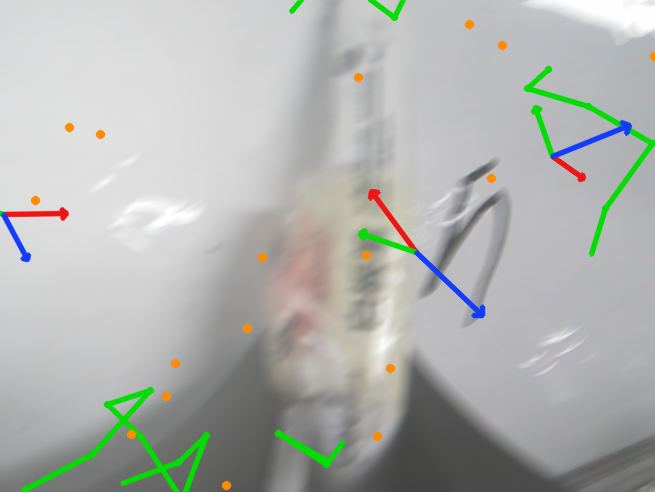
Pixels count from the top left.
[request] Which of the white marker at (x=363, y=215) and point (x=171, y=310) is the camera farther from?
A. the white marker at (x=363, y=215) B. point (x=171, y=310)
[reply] B
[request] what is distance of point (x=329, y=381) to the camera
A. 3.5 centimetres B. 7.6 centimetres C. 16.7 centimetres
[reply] B
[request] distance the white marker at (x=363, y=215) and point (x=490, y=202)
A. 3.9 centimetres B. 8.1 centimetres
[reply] B
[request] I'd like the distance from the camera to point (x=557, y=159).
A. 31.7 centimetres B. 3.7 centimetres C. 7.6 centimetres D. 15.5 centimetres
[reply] D
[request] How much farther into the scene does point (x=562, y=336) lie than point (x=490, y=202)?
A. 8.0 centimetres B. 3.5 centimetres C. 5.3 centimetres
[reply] B
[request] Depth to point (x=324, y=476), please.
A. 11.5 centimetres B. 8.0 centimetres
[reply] B
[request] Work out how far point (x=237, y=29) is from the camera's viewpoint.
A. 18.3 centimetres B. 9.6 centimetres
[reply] B
